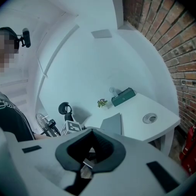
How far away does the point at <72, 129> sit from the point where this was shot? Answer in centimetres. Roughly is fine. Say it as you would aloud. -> sixteen centimetres
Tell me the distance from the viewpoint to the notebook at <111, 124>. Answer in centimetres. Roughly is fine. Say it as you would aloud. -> thirty-four centimetres
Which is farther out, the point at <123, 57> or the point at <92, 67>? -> the point at <92, 67>
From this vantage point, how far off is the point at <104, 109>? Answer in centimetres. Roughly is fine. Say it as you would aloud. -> sixty-eight centimetres
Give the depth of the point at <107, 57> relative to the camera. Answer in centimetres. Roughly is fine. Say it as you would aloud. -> sixty-one centimetres
